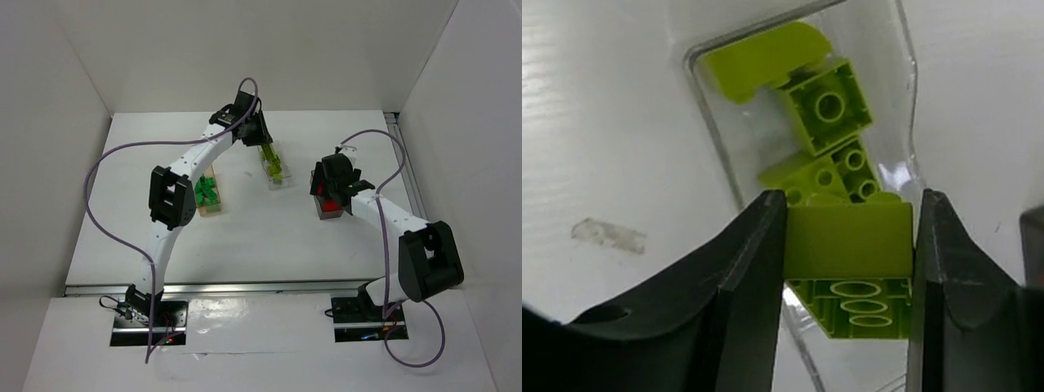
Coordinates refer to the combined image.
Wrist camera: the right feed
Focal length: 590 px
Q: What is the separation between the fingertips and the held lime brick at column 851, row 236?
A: 1.2 cm.
